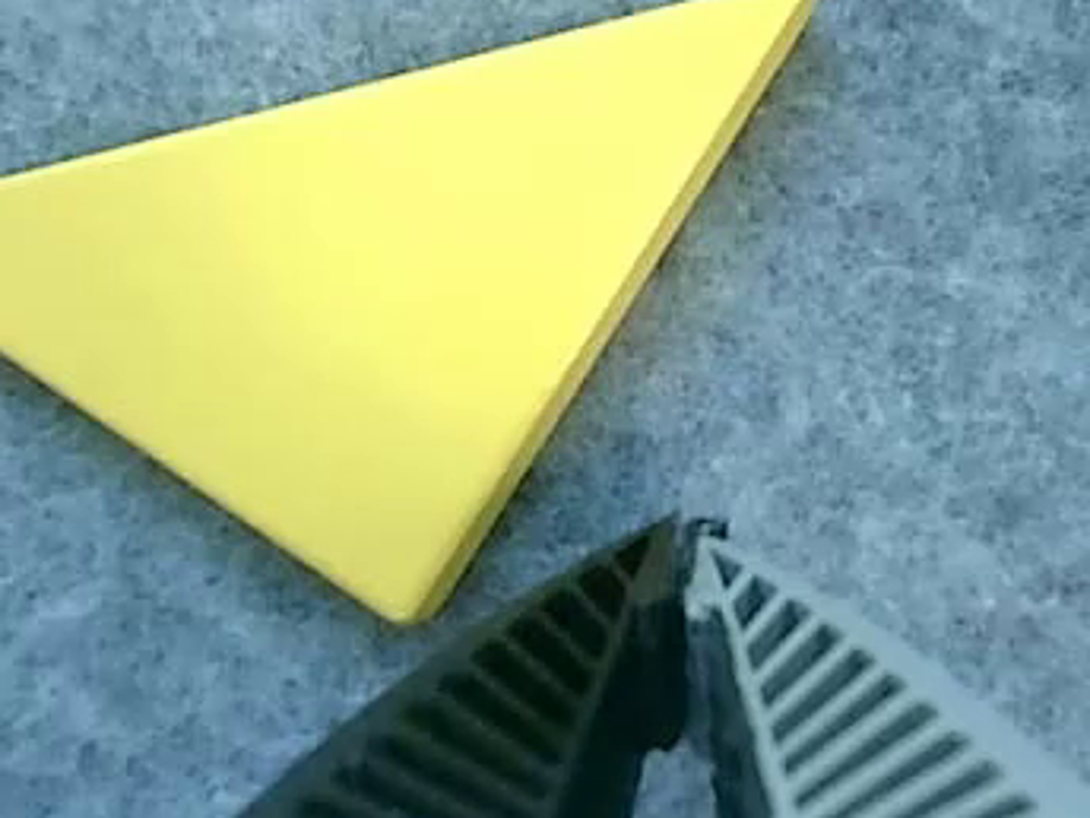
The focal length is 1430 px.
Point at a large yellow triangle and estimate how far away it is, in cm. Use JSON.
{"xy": [343, 299], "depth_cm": 12.5}
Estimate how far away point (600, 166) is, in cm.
12.3
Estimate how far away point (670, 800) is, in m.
0.127
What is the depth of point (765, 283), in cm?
12.9
